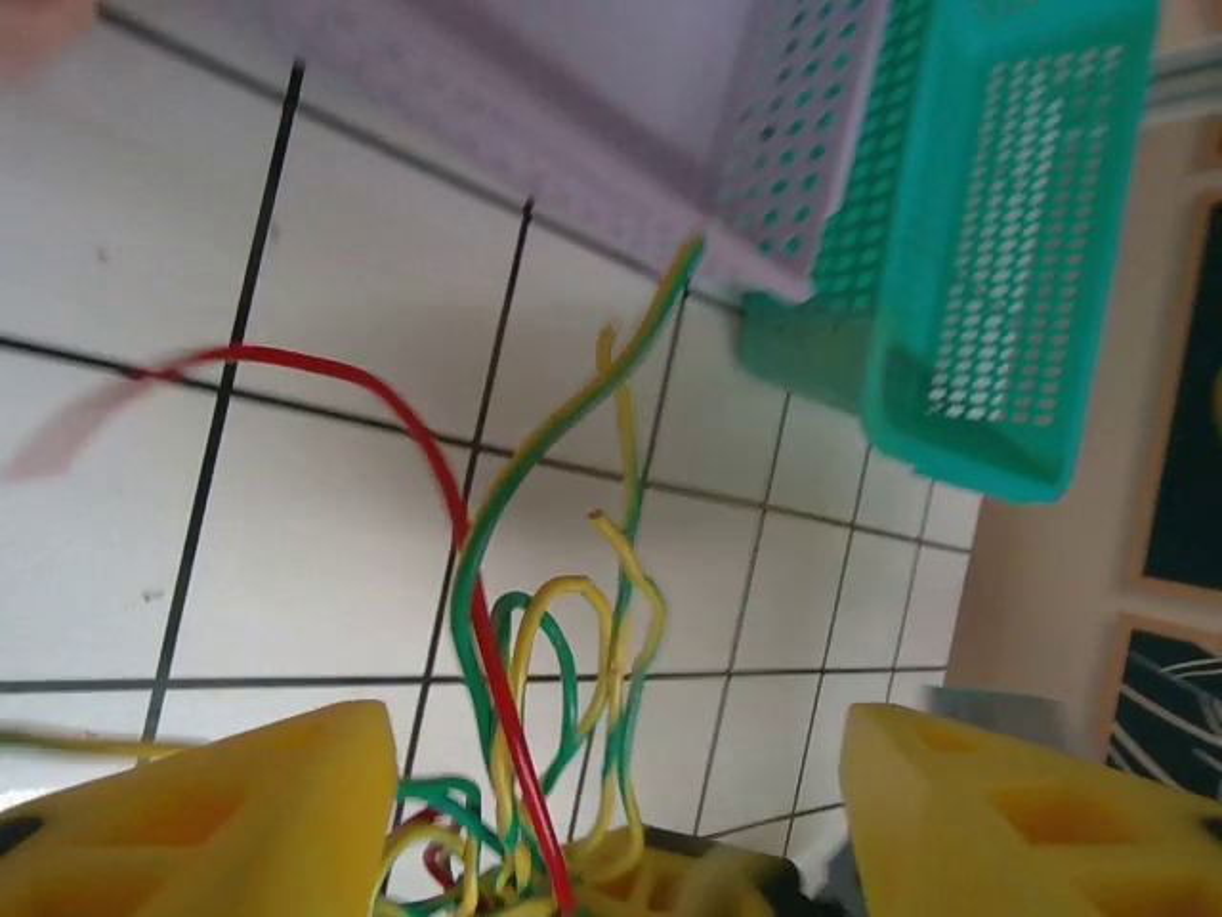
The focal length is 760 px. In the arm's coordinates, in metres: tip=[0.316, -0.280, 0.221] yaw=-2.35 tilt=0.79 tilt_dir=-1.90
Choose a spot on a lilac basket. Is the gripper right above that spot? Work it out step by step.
Lilac basket: at (631, 96)
Spot straight below the gripper: (186, 499)
Error right in the image ≈ 0.191 m
Error up in the image ≈ 0.164 m
Image right, in the arm's axes = (cos(yaw), sin(yaw)) = (cos(-2.35), sin(-2.35)) = (-0.703, -0.711)
Image up, in the arm's axes = (-sin(yaw), cos(yaw)) = (0.711, -0.703)
Move = error right · image right + error up · image up = 0.191 · (-0.703, -0.711) + 0.164 · (0.711, -0.703) = (-0.018, -0.251) m
Target = tip + move = (0.316, -0.280) + (-0.018, -0.251) = (0.298, -0.531) m
Distance to move = √((-0.018)² + (-0.251)²) = 0.252 m
Lined up (within 0.02 m)? 0.252 ≥ 0.02, so no
